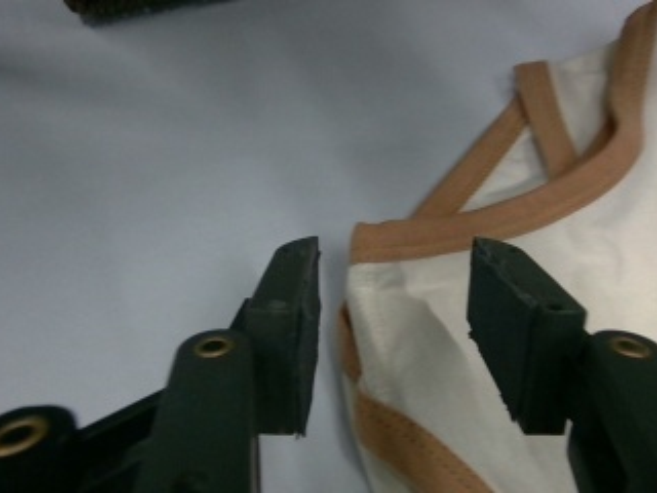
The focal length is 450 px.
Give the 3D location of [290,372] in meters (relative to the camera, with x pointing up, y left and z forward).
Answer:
(-0.021, 0.006, 0.073)

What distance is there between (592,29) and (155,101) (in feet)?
0.58

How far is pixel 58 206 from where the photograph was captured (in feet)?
0.48

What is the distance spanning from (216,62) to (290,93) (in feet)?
0.11

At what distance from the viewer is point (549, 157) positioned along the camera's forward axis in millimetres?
150

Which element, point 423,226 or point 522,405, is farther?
point 423,226

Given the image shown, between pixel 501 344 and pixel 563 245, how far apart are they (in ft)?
0.24

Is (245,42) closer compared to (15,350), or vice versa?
(15,350)

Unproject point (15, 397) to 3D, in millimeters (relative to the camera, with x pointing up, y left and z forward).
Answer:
(-40, 84, 124)

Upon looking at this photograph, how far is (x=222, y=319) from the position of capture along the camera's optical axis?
13.1 cm

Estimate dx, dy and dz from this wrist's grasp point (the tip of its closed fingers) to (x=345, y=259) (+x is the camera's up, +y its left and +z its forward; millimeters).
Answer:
(4, 11, 26)

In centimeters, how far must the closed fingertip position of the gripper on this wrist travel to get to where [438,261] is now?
1.8

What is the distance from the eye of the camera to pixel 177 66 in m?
0.17

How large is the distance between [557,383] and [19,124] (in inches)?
7.21

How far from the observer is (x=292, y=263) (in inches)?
3.59

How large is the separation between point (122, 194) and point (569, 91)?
0.540 ft

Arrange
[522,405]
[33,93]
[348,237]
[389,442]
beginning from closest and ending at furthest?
[522,405]
[389,442]
[348,237]
[33,93]

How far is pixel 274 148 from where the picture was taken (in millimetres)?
155

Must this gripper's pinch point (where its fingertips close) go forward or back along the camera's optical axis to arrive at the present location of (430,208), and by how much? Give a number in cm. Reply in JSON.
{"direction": "forward", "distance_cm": 3.2}

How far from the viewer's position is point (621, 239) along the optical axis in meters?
0.14

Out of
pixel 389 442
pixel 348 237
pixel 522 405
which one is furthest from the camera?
pixel 348 237

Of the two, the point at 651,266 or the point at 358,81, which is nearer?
the point at 651,266

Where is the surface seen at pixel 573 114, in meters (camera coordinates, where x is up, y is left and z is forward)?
(0.049, -0.091, 0.159)

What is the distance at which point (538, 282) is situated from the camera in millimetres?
78

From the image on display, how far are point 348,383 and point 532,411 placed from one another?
0.193ft

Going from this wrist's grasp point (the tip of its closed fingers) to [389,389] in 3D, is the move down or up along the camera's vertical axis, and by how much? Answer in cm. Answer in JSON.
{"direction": "down", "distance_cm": 3.0}

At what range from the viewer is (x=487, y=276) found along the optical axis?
87 millimetres
